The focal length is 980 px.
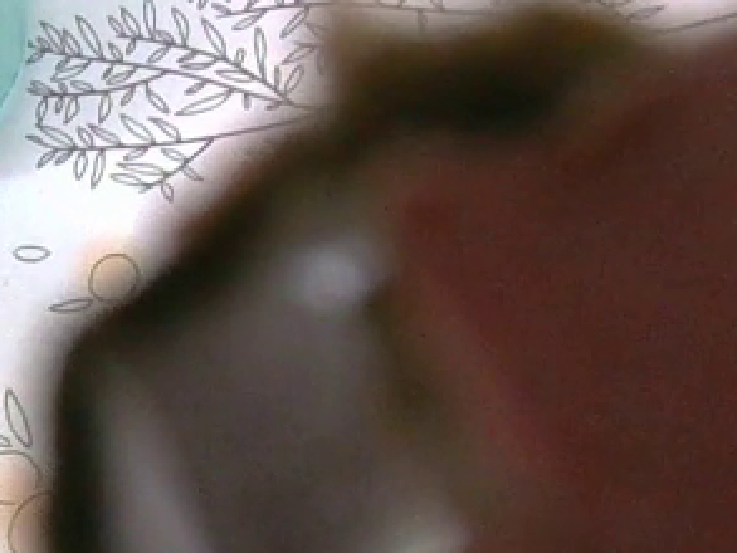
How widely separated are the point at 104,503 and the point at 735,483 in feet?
0.319

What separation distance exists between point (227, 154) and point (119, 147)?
0.018 m

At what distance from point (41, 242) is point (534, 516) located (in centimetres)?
9.1

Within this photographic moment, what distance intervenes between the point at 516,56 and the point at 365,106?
27mm

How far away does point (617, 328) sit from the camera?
0.527 ft

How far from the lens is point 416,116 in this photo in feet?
0.556

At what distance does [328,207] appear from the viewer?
16.5cm

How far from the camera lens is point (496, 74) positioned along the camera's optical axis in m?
0.172

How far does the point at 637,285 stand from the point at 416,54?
53 millimetres

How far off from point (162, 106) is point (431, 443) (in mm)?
72

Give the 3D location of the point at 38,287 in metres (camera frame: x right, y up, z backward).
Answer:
(-0.055, -0.002, -0.160)

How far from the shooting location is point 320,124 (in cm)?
16.8

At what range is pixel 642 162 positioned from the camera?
16.9 centimetres

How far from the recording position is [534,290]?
0.163 m

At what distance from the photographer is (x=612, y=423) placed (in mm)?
154

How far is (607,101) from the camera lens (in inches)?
6.76

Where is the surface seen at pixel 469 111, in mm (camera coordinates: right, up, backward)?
(16, 27, -170)

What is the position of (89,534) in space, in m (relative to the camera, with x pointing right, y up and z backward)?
(-0.045, -0.041, -0.151)
